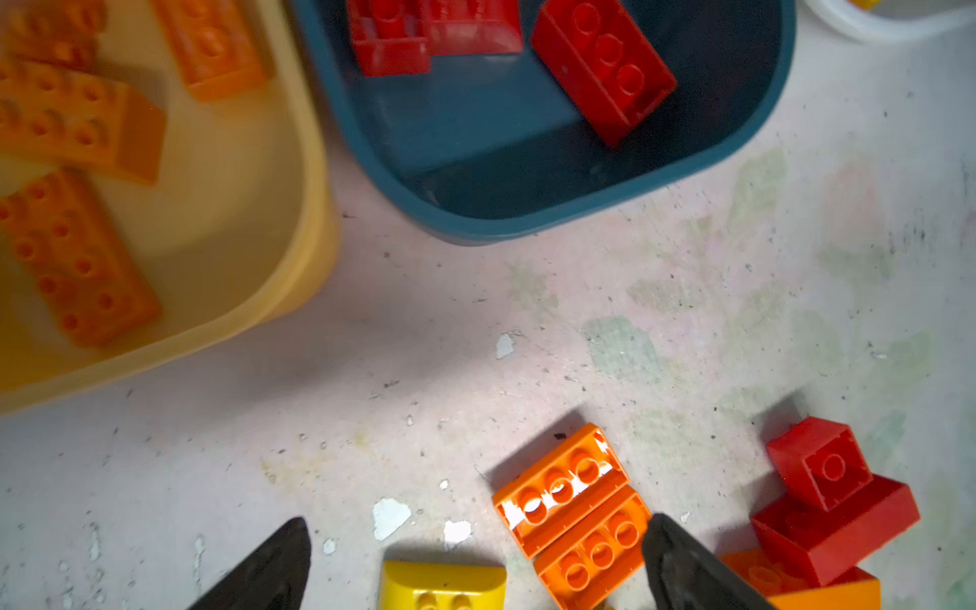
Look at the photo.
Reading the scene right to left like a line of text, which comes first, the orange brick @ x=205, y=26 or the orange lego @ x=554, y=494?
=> The orange lego.
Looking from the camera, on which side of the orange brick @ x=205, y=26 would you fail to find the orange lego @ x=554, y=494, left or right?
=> Left.
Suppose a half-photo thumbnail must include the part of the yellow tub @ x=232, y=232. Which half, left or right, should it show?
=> Left.
